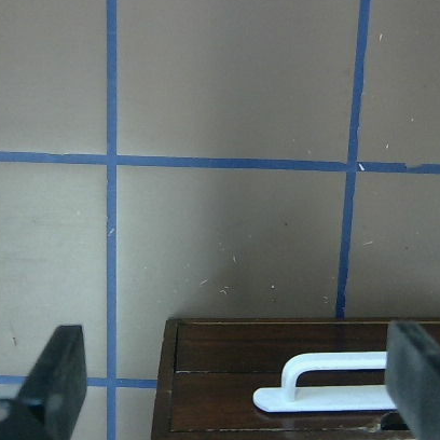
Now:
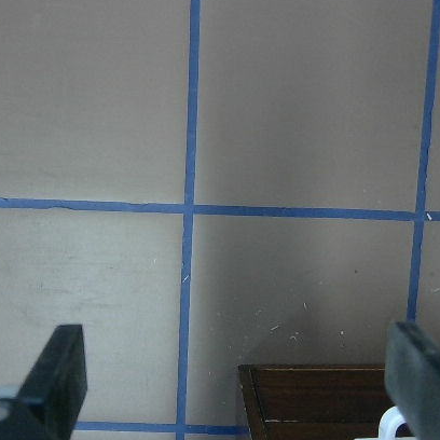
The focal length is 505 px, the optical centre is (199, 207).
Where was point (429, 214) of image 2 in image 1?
[361, 164]
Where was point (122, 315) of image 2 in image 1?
[47, 269]
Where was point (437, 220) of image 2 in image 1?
[370, 171]
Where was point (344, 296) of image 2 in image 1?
[274, 249]
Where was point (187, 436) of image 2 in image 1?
[118, 390]
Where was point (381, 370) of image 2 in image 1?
[310, 323]
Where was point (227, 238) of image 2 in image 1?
[152, 190]
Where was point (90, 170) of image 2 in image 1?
[7, 120]
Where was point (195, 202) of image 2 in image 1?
[118, 152]
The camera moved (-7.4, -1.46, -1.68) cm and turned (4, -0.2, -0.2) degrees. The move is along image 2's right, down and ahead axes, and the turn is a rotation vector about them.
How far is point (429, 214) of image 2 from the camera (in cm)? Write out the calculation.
In image 1: (361, 164)
Lens distortion: small
Without the rotation = (361, 164) rotated by (-4, 0.2, 0.2) degrees = (362, 200)
Disparity in x = 362 - 429 = -67 px
Pixels from centre = 362 - 199 = 163 px
Depth = (focal length · move right - pixels from centre · move ahead) / disparity = (505 · (-7.4) - 163 · (-1.68)) / (-67) = (-3737 - (-273.84)) / (-67) = -3463.16 / (-67) = 51.7 cm
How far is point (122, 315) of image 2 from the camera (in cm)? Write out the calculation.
In image 1: (47, 269)
Lens distortion: small
Without the rotation = (47, 269) rotated by (-4, 0.2, 0.2) degrees = (47, 305)
Disparity in x = 47 - 122 = -75 px
Pixels from centre = 47 - 199 = -152 px
Depth = (focal length · move right - pixels from centre · move ahead) / disparity = (505 · (-7.4) - (-152) · (-1.68)) / (-75) = (-3737 - 255.36) / (-75) = -3992.36 / (-75) = 53.2 cm
